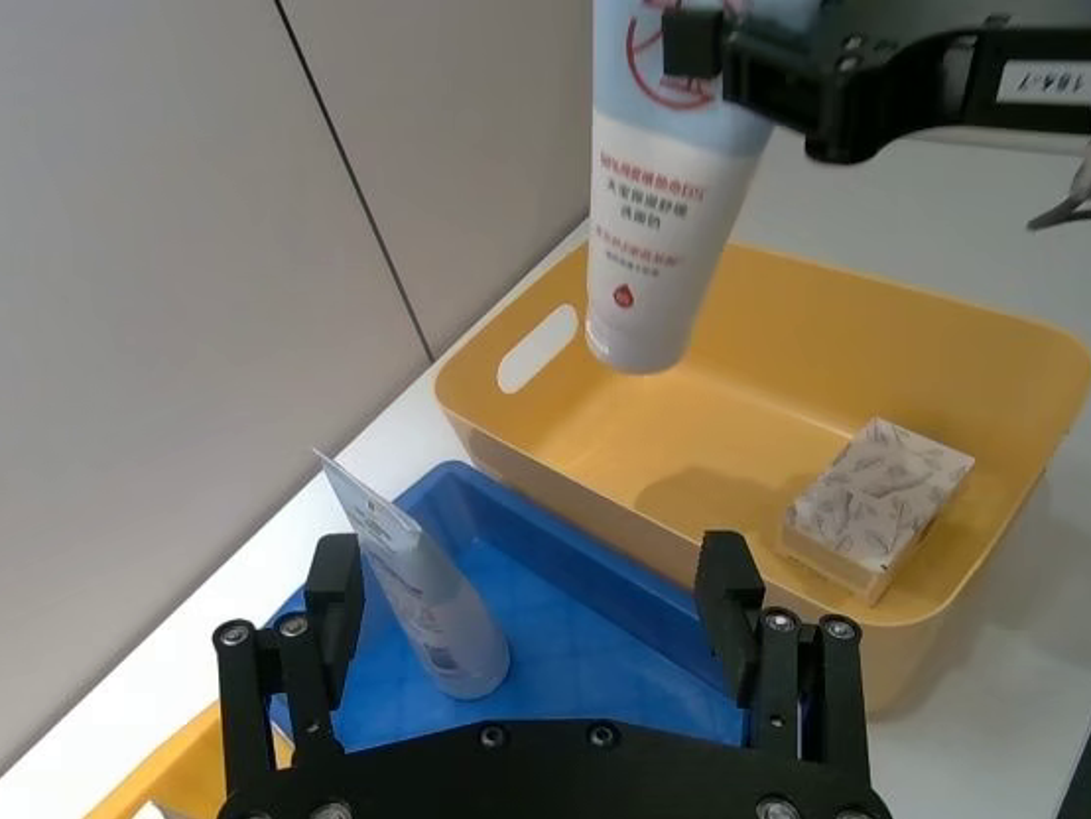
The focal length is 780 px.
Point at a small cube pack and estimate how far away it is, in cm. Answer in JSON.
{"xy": [877, 504], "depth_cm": 42.6}
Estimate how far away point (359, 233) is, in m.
0.573
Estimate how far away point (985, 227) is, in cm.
66.7
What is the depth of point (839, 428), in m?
0.523
